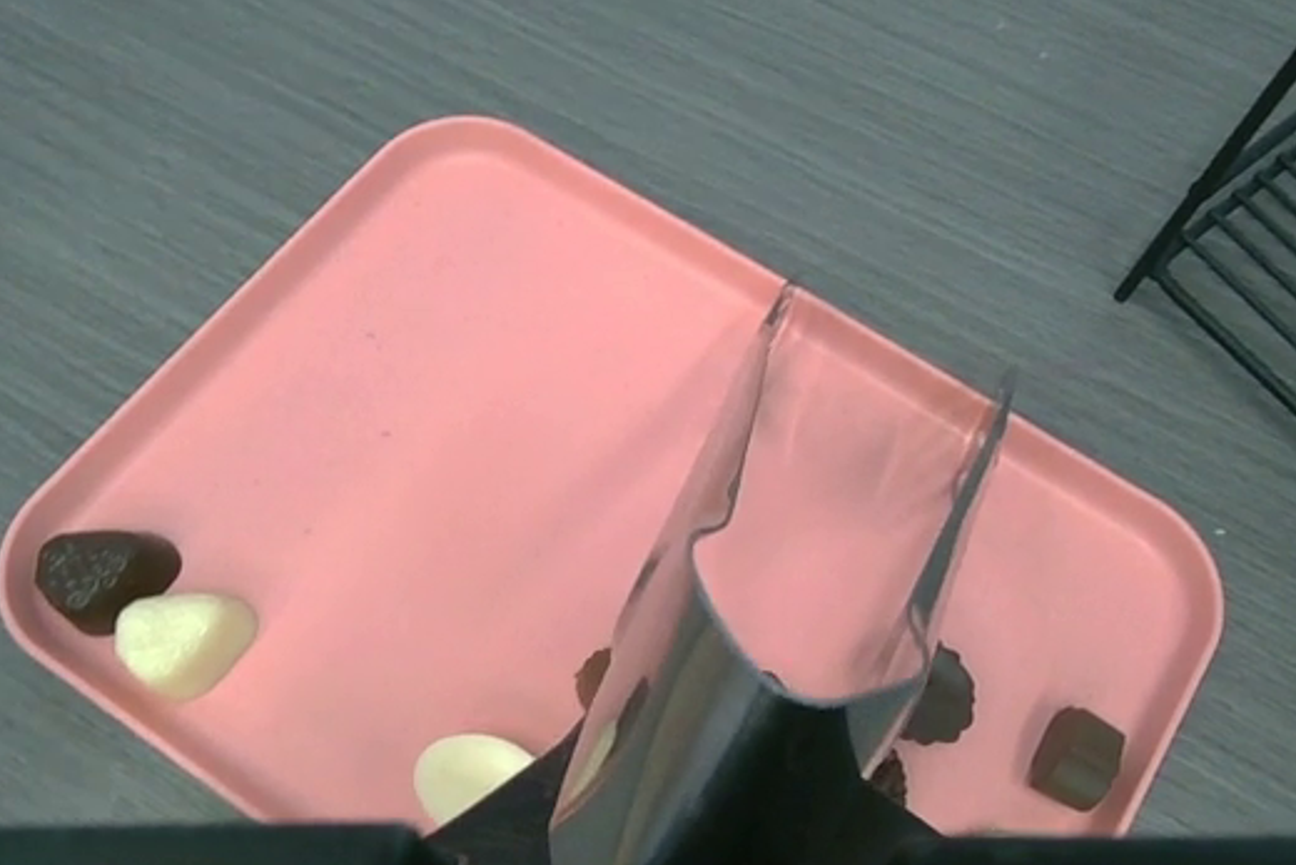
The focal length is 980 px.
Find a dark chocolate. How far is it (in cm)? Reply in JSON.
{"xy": [100, 572], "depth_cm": 26.6}
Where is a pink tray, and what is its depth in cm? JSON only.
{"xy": [409, 415], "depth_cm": 30.3}
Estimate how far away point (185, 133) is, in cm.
33.6
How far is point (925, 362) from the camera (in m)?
0.32
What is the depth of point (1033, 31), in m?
0.38
